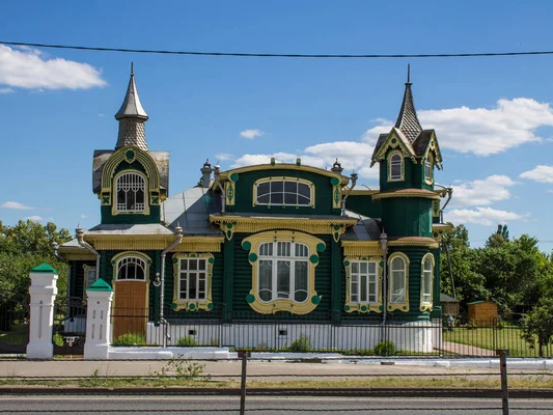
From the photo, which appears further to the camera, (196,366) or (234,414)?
(196,366)

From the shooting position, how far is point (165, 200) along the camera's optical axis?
96.5 feet

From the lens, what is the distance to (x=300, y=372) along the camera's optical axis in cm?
1904

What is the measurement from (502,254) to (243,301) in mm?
39193

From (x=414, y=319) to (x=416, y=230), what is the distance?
309 cm

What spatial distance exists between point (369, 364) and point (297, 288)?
5.80 meters

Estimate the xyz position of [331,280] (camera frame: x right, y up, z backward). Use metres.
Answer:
(1.92, -2.56, -27.63)

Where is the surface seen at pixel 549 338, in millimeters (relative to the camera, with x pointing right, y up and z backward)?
(8539, -4108, -24831)

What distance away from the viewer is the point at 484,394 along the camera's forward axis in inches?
623

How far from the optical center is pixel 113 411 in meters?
12.6

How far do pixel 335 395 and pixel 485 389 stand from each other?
3043 millimetres

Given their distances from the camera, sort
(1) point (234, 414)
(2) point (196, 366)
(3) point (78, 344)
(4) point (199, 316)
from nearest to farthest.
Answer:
(1) point (234, 414) → (2) point (196, 366) → (3) point (78, 344) → (4) point (199, 316)

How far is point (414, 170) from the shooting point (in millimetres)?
28197

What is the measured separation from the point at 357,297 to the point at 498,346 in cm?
788

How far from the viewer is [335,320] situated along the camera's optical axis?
27.2m

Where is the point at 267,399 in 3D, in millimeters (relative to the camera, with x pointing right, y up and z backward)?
(-176, -3617, -14851)

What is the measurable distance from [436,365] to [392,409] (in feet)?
29.9

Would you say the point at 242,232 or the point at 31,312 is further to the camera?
the point at 242,232

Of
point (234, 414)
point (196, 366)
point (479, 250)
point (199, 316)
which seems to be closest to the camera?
point (234, 414)

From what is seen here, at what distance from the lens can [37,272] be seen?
21.1 m

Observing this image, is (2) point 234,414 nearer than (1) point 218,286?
Yes

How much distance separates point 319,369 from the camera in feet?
65.5

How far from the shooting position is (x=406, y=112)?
97.0 ft
